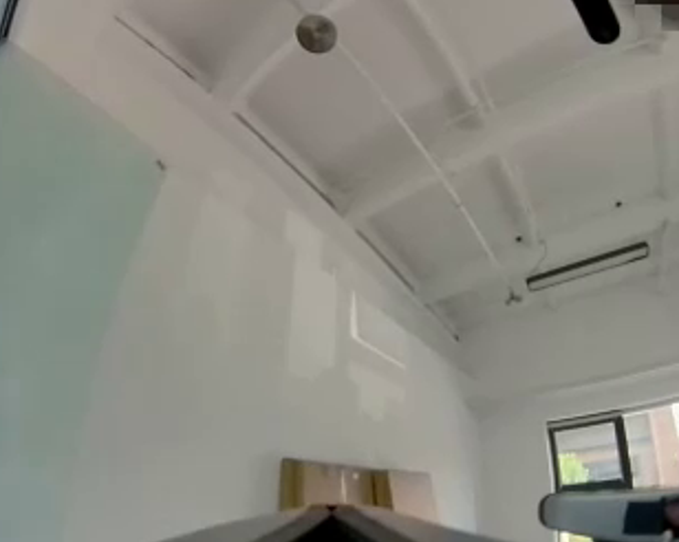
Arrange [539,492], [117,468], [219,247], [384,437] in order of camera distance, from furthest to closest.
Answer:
[539,492], [384,437], [219,247], [117,468]

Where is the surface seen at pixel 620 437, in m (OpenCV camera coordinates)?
(3.346, 1.773, 2.887)

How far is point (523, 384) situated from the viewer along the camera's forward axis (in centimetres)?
365.2

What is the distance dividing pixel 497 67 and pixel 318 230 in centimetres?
185.0

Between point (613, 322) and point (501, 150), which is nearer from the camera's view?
point (501, 150)

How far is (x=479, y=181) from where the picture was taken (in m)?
2.911

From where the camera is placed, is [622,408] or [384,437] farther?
[622,408]

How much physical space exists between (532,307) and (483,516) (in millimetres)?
2774

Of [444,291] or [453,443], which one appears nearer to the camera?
[453,443]

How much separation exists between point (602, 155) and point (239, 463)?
356.1 centimetres

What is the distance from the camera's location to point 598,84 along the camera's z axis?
6.390 ft

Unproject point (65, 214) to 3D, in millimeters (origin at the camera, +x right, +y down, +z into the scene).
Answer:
(-917, -232, 954)

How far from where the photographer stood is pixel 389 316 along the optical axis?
2.978 metres

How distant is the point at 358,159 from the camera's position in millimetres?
2934

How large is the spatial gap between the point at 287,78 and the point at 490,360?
3.875 metres

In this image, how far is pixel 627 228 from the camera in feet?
9.187

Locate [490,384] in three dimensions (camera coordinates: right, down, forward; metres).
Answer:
(1.961, 1.399, 3.878)

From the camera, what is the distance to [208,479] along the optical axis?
1.085 metres

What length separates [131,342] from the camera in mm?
1068

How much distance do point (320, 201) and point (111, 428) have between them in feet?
8.014

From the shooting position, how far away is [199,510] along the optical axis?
995 mm

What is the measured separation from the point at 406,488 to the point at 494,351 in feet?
9.319

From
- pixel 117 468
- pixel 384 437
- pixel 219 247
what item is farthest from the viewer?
pixel 384 437
